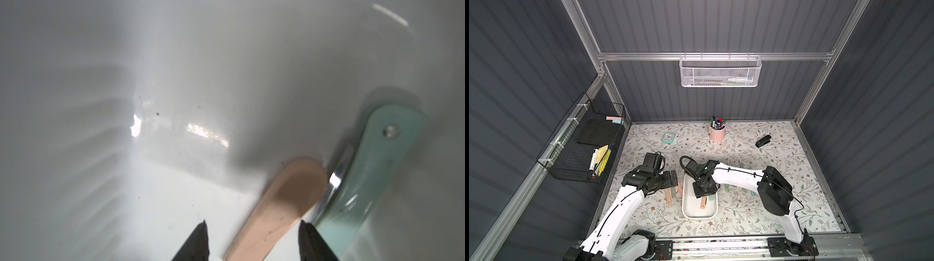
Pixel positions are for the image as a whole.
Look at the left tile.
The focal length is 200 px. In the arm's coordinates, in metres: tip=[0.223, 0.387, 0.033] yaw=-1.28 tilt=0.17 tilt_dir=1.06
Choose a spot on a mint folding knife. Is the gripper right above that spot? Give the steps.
Mint folding knife: at (376, 169)
Spot straight below the gripper: (261, 214)
Gap right in the picture ≈ 0.052 m
Gap up in the picture ≈ 0.031 m
Picture right, in the arm's axes = (cos(yaw), sin(yaw)) = (cos(-1.28), sin(-1.28)) = (0.287, -0.958)
Picture up, in the arm's axes = (-sin(yaw), cos(yaw)) = (0.958, 0.287)
Move = gap right × picture right + gap up × picture up = 0.052 × (0.287, -0.958) + 0.031 × (0.958, 0.287) = (0.045, -0.041) m
Target = tip + move = (0.223, 0.387) + (0.045, -0.041) = (0.268, 0.346) m
Distance to move = √(0.045² + (-0.041)²) = 0.061 m
Lined up (within 0.02 m)? 0.061 ≥ 0.02, so no
